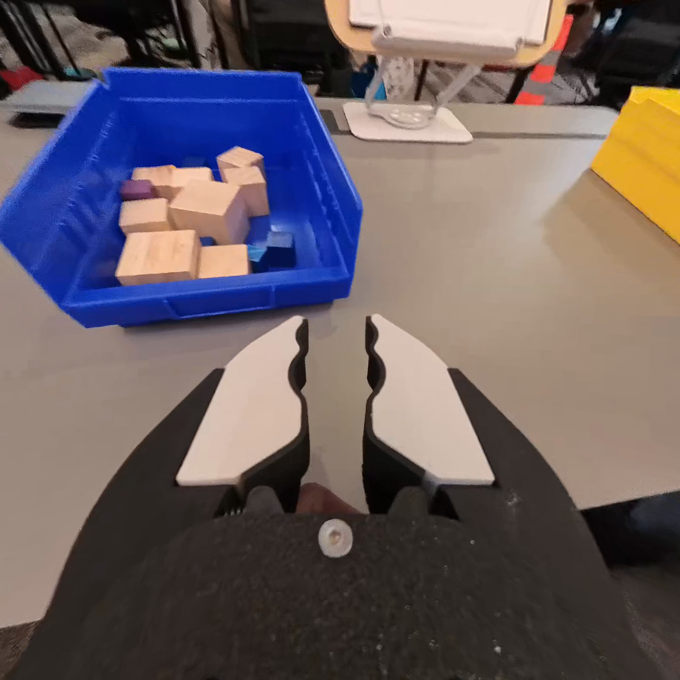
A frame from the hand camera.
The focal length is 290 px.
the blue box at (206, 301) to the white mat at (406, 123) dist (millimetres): 531
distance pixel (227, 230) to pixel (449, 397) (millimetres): 262
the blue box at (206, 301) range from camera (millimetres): 215
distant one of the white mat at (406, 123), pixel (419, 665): white mat at (406, 123)
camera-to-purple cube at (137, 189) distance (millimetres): 275
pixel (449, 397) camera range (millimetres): 83
